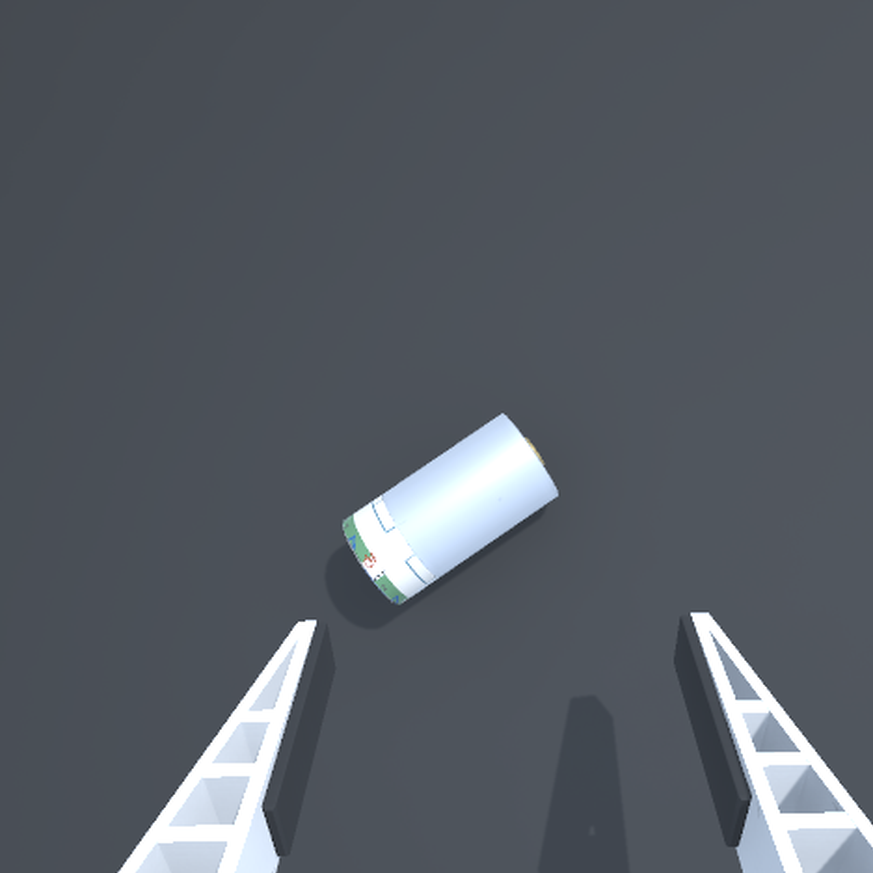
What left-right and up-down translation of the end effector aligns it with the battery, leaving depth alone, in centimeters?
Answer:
Left 1.3 centimetres, up 0.3 centimetres
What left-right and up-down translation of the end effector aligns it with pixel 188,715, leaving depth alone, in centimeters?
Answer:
Left 8.5 centimetres, down 5.7 centimetres
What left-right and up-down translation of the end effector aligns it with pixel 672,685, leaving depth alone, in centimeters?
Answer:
Right 4.1 centimetres, down 3.4 centimetres
